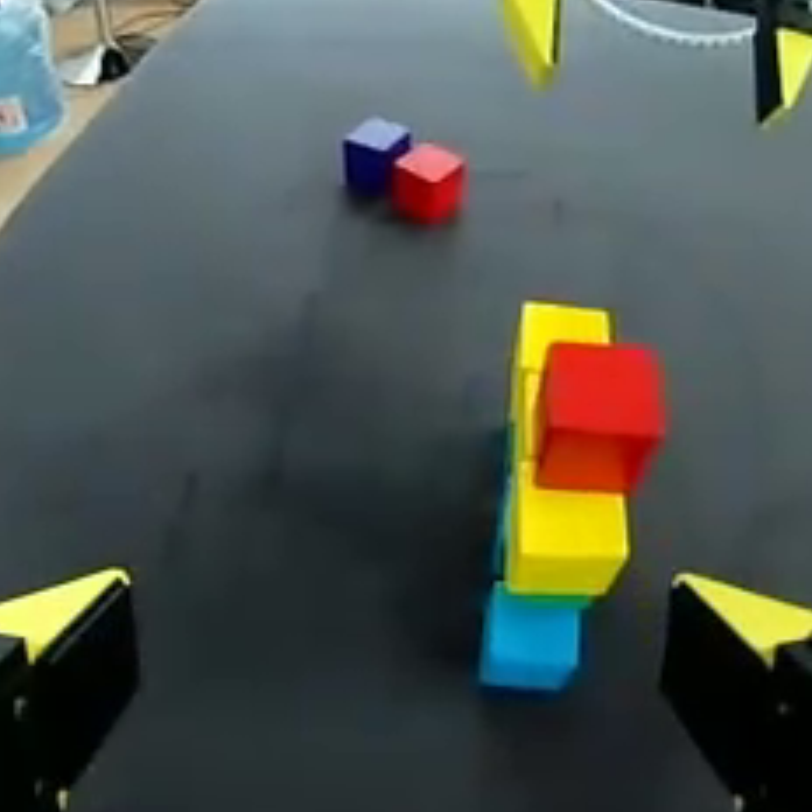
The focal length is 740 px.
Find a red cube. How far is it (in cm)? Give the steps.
Location: (600, 407)
Edges: (602, 344), (602, 491)
Size in pixels = 491 − 344 = 147 px
Physical size ≈ 4.1 cm
Depth = focal length × physical size ÷ size in pixels = 740 × 4.1 ÷ 147 = 20.6 cm
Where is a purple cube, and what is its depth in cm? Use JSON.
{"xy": [369, 152], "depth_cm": 43.6}
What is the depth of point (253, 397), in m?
0.339
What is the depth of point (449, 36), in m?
0.620
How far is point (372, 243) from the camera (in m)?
0.418
